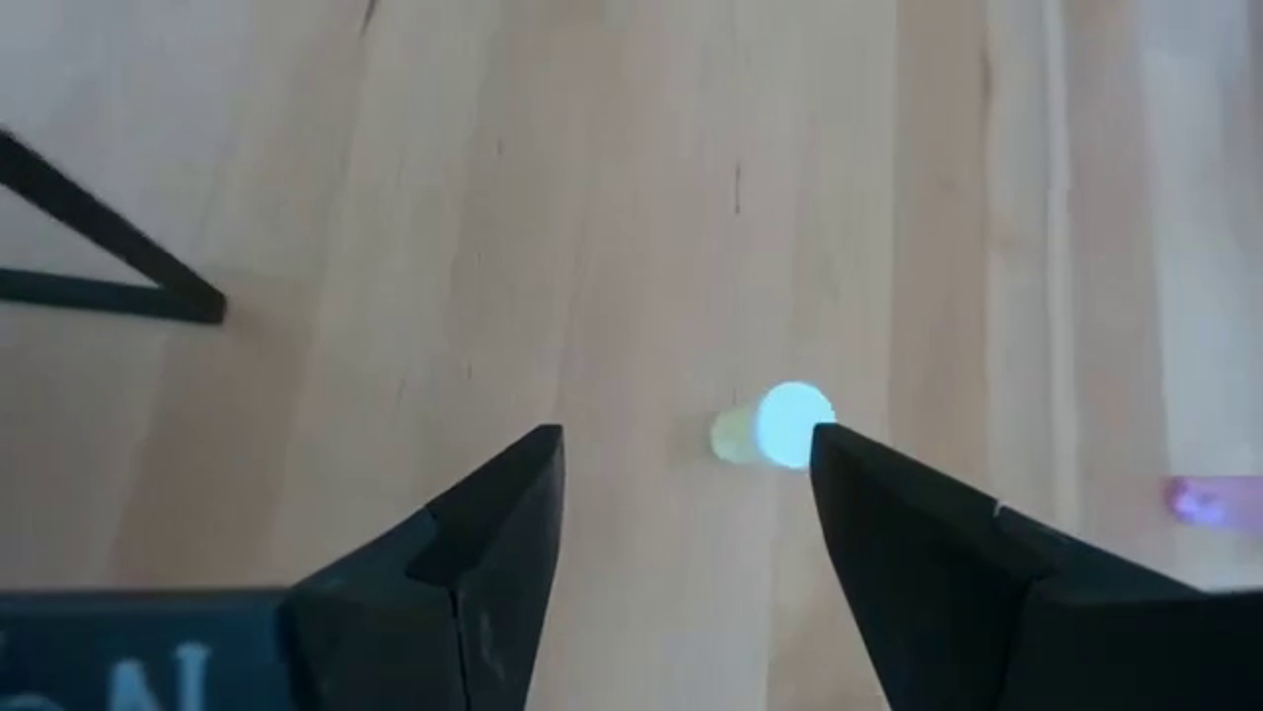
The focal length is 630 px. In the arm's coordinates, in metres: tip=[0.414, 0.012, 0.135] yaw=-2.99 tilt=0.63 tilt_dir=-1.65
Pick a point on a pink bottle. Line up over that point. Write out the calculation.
Pink bottle: at (1198, 502)
Where the gripper would land: (597, 486)
Offset right in the image ≈ 0.265 m
Offset up in the image ≈ -0.006 m
Image right, in the arm's axes = (cos(yaw), sin(yaw)) = (cos(-2.99), sin(-2.99)) = (-0.989, -0.151)
Image up, in the arm's axes = (-sin(yaw), cos(yaw)) = (0.151, -0.989)
Move = offset right × image right + offset up × image up = 0.265 × (-0.989, -0.151) + (-0.006) × (0.151, -0.989) = (-0.263, -0.034) m
Target = tip + move = (0.414, 0.012) + (-0.263, -0.034) = (0.151, -0.022) m
Length of the move = √((-0.263)² + (-0.034)²) = 0.265 m
Lined up before moving (within 0.02 m)? 0.265 ≥ 0.02, so no
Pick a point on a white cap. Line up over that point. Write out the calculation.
White cap: at (774, 429)
Where the gripper would land: (597, 486)
Offset right in the image ≈ 0.048 m
Offset up in the image ≈ 0.016 m
Image right, in the arm's axes = (cos(yaw), sin(yaw)) = (cos(-2.99), sin(-2.99)) = (-0.989, -0.151)
Image up, in the arm's axes = (-sin(yaw), cos(yaw)) = (0.151, -0.989)
Move = offset right × image right + offset up × image up = 0.048 × (-0.989, -0.151) + 0.016 × (0.151, -0.989) = (-0.045, -0.023) m
Target = tip + move = (0.414, 0.012) + (-0.045, -0.023) = (0.369, -0.011) m
Length of the move = √((-0.045)² + (-0.023)²) = 0.051 m
Lined up before moving (within 0.02 m)? 0.051 ≥ 0.02, so no
